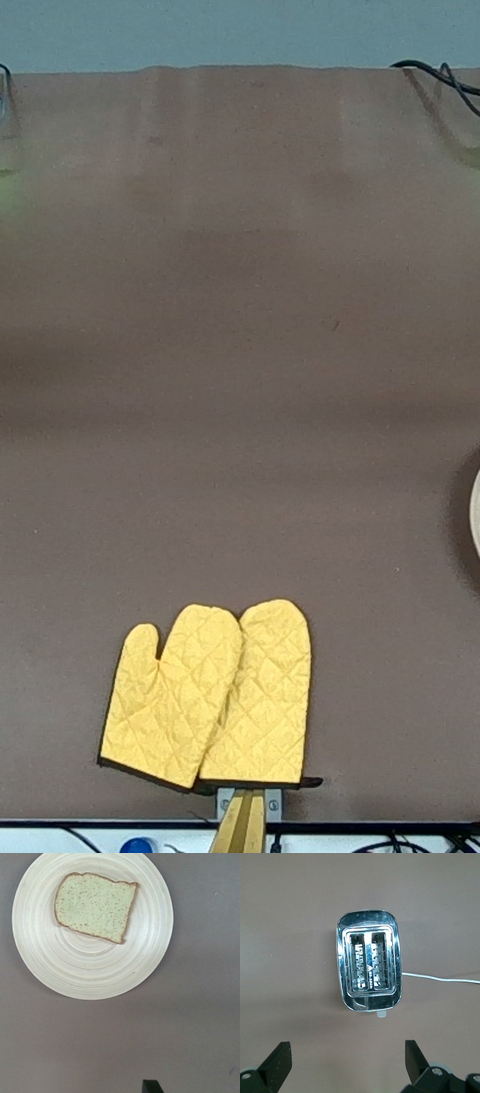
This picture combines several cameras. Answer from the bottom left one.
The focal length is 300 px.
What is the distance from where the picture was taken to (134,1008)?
2.107 ft

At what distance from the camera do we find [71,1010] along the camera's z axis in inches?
24.69

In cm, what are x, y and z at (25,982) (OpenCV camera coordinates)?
(-19.9, 2.1, 60.6)

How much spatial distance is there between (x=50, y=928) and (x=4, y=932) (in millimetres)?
98

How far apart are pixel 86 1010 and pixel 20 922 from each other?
224mm

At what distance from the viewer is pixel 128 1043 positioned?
25.63 inches

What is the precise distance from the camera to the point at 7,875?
0.571 meters

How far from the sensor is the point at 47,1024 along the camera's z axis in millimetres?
624

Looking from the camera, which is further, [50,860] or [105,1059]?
[105,1059]

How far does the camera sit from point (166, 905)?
1.885 ft

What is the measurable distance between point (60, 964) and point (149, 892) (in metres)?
0.216

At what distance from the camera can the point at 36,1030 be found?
0.623m

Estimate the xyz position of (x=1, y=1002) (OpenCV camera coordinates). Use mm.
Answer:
(-250, 64, 604)

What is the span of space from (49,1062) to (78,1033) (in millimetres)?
93

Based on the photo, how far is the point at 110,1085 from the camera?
0.660 metres

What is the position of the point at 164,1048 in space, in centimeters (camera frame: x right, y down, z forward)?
(9.5, 16.4, 66.2)

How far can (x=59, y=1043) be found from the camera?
24.91 inches

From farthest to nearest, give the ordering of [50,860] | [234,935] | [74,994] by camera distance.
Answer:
[234,935]
[74,994]
[50,860]

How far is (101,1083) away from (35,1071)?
0.491 ft

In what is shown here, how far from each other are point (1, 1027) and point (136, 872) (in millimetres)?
416

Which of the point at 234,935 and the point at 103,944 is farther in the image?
the point at 234,935

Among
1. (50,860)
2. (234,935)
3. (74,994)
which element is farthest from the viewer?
(234,935)

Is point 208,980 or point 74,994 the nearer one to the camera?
point 74,994
